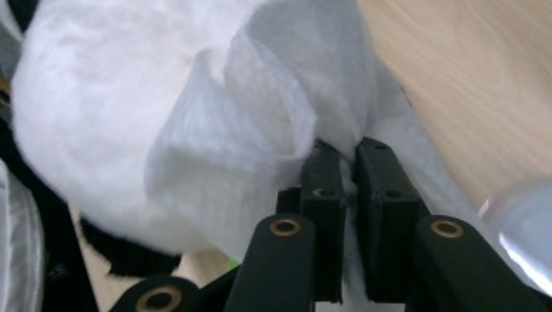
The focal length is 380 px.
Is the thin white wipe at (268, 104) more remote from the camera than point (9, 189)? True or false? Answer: false
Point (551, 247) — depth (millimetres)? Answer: around 115mm
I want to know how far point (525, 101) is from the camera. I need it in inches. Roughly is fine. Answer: around 7in
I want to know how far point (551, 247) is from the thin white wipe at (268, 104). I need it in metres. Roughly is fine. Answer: around 0.10m
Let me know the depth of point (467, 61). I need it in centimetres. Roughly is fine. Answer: around 20cm
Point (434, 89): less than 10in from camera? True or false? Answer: true
